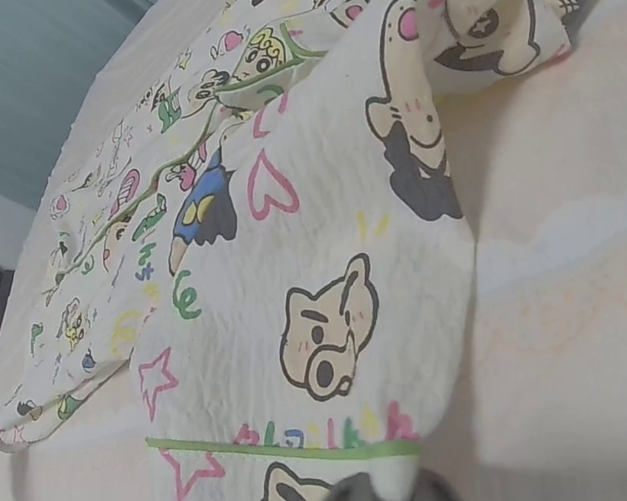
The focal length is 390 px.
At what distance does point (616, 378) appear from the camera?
0.066 meters

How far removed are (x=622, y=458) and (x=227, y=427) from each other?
0.362ft

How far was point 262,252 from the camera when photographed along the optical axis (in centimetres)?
13.4

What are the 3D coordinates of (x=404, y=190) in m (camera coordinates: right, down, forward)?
(0.025, -0.017, 0.106)

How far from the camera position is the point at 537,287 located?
8.6 centimetres

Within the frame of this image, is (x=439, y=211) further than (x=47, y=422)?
No

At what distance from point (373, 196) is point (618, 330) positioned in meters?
0.073

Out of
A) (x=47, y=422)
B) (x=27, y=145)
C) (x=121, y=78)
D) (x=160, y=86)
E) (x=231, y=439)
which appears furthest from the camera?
(x=27, y=145)

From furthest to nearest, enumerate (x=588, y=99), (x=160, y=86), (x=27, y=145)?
(x=27, y=145) > (x=160, y=86) > (x=588, y=99)

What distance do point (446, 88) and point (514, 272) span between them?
6.5 cm

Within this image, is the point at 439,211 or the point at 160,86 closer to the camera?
the point at 439,211

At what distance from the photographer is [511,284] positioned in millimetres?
91

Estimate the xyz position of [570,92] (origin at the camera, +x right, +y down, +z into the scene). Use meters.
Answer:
(0.076, -0.050, 0.100)

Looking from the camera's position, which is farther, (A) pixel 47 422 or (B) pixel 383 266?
(A) pixel 47 422

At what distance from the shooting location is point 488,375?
0.087 meters

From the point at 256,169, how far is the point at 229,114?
0.133 meters

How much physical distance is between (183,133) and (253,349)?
0.664ft

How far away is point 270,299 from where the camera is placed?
0.132 meters

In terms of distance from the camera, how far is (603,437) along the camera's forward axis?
0.063 meters

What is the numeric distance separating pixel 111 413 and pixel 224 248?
5.78 inches

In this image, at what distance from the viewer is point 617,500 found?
56mm

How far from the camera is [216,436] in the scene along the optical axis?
12.1 cm

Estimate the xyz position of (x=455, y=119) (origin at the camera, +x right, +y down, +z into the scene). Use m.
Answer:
(0.048, -0.046, 0.127)
